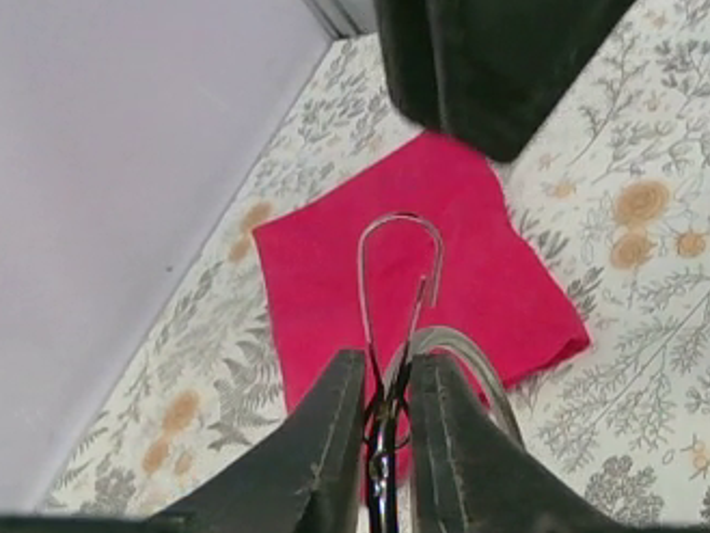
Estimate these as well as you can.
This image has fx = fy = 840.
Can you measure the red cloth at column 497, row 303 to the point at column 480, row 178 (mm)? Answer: 135 millimeters.
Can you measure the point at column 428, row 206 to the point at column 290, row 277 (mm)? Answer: 136 millimeters.
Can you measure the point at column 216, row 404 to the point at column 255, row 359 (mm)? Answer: 48 millimeters.
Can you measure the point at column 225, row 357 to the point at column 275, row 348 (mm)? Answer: 56 millimeters.
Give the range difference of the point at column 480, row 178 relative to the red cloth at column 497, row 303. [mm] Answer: 99 millimeters.
